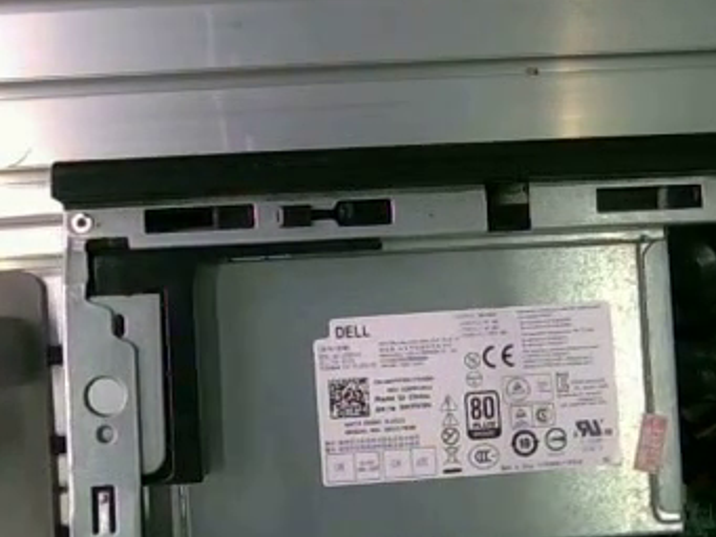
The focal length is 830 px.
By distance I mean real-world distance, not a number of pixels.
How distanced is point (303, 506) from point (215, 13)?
0.247 meters

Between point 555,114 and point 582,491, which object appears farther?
point 555,114

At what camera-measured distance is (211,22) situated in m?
0.374

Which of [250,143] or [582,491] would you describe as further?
[250,143]

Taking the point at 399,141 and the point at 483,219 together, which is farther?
the point at 399,141

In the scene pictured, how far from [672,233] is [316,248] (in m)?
0.097

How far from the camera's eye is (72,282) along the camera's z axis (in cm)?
19.4

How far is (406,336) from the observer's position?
0.214 m

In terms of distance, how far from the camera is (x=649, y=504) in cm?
21.7

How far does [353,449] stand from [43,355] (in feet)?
0.649

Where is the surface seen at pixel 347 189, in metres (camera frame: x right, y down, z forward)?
(-0.003, -0.019, 0.205)

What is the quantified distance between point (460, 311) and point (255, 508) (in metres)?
0.073

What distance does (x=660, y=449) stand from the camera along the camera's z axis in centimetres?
21.8

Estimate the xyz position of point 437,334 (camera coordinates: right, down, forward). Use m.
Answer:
(0.020, 0.017, 0.214)

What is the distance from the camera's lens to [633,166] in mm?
211

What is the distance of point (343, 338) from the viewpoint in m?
0.212

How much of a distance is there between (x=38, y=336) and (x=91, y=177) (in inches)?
7.16

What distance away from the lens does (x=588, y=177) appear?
211 mm

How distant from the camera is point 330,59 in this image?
0.378 m

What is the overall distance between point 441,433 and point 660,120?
0.786 ft

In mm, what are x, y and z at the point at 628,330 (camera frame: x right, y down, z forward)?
(70, 16, 219)
